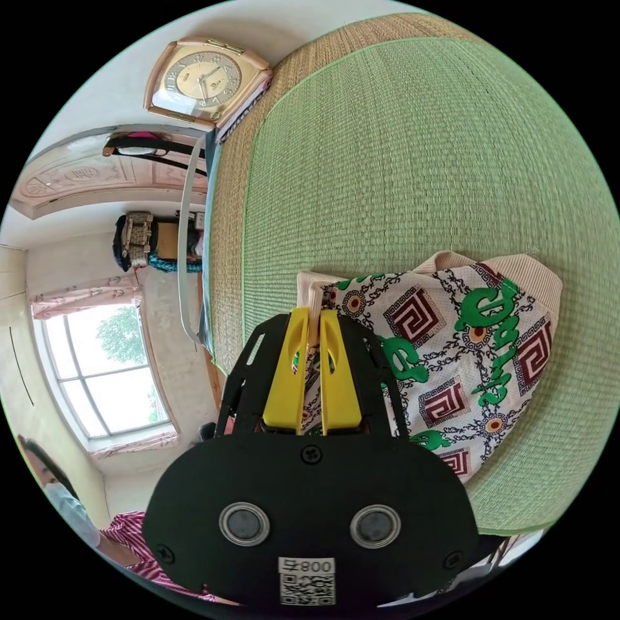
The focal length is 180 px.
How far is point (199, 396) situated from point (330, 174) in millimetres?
2963

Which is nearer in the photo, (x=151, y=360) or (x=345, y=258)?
(x=345, y=258)

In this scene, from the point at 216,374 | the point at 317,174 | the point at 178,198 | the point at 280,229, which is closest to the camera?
the point at 317,174

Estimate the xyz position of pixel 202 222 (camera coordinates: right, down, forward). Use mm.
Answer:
(-947, -858, 1338)

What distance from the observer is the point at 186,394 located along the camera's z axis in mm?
2112

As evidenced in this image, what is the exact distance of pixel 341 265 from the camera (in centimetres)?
15.9

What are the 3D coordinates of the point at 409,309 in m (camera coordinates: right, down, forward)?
(0.072, -0.006, 0.115)

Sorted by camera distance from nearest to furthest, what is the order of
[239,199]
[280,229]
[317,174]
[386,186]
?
[386,186] → [317,174] → [280,229] → [239,199]

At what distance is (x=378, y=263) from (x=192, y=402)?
2.995 metres

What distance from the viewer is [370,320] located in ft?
0.450

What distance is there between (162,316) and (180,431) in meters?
1.835

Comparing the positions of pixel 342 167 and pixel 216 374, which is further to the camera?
pixel 216 374

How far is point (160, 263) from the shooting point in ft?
4.248

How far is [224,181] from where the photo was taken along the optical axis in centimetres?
35.0

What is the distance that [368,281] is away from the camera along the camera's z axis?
0.133 metres

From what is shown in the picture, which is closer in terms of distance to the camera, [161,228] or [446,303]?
[446,303]

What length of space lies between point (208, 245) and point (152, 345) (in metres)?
2.126

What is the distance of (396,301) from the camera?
12.1 centimetres

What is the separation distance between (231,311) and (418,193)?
1.200 feet

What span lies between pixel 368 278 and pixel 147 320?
243.8 cm

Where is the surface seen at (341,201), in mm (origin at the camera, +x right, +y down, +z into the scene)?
(32, -109, 149)

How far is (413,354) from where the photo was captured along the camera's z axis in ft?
0.380

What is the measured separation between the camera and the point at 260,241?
25.2 cm
